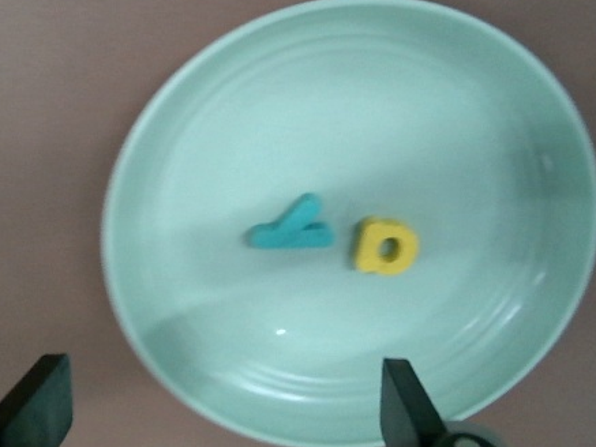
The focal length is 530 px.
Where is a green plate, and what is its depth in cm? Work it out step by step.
Position in the image: (509, 120)
Edge pixels: (109, 298), (592, 145)
Apparent span = sqrt((592 - 109)^2 + (298 - 145)^2) = 507 px
Actual span ≈ 19.7 cm
Distance = focal length * actual span / apparent span = 530 * 19.7 / 507 = 20.6 cm
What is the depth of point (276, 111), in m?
0.214
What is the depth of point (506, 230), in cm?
23.1
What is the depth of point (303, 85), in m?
0.211
